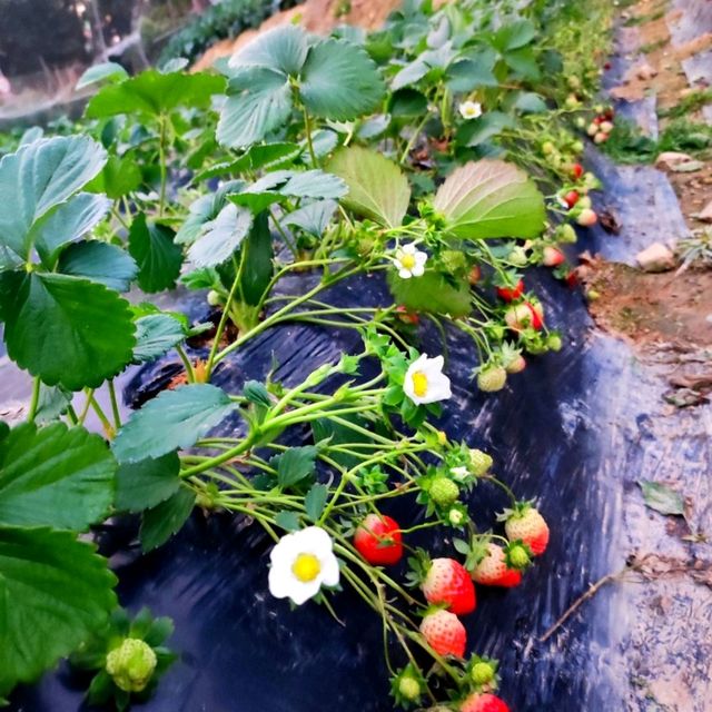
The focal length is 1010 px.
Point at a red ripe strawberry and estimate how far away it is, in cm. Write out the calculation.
Location: (450, 586)
Endpoints: (431, 562), (472, 611)
Size in the image = √((472 − 431)² + (611 − 562)²) = 64 px
Physical size ≈ 3.0 cm
Depth = focal length × physical size ÷ size in the image = 1010 × 3.0 ÷ 64 = 47.3 cm
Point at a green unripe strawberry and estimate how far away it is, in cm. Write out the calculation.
Location: (131, 664)
Endpoints: (125, 691), (137, 638)
Size in the image = √((137 − 125)² + (691 − 638)²) = 54 px
Physical size ≈ 2.2 cm
Depth = focal length × physical size ÷ size in the image = 1010 × 2.2 ÷ 54 = 41.1 cm
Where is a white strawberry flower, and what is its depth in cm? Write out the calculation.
Location: (303, 565)
Endpoints: (278, 597), (326, 533)
Size in the image = √((326 − 278)² + (597 − 533)²) = 80 px
Physical size ≈ 3.2 cm
Depth = focal length × physical size ÷ size in the image = 1010 × 3.2 ÷ 80 = 40.4 cm
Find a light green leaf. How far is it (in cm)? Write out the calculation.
Location: (155, 94)
Endpoints: (87, 106), (224, 83)
Size in the image = √((224 − 87)² + (106 − 83)²) = 139 px
Physical size ≈ 9.6 cm
Depth = focal length × physical size ÷ size in the image = 1010 × 9.6 ÷ 139 = 69.8 cm
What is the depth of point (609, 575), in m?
0.611
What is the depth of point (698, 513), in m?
0.655
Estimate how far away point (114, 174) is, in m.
0.656
